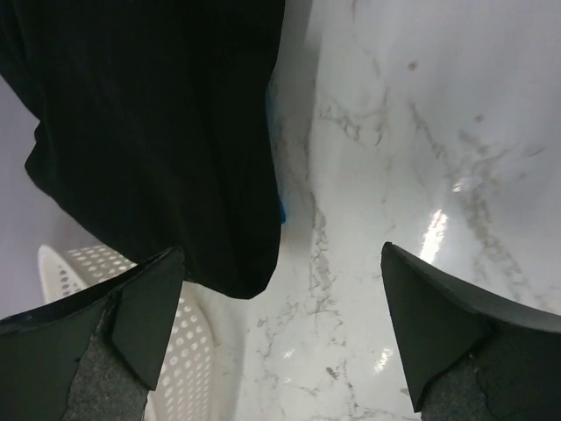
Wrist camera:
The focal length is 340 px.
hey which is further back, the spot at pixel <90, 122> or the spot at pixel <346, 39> spot at pixel <90, 122>
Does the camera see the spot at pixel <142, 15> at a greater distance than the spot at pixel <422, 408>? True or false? true
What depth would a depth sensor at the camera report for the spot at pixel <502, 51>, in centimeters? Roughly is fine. 14
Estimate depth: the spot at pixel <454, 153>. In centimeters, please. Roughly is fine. 16
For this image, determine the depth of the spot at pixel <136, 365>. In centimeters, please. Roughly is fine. 10
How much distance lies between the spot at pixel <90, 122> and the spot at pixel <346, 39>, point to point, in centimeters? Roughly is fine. 17
